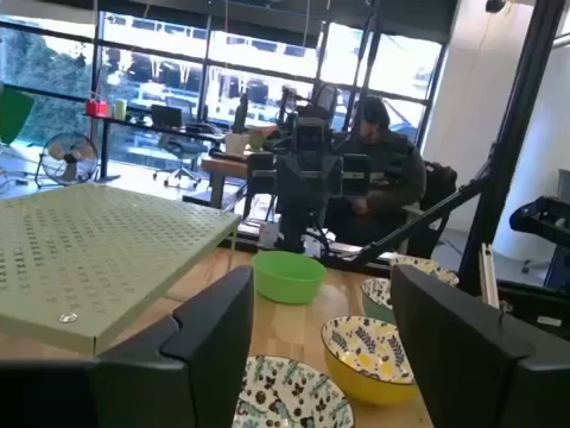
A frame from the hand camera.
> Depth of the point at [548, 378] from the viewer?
approximately 0.051 m
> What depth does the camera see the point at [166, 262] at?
approximately 0.314 m
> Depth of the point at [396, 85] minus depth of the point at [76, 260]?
approximately 3.383 m
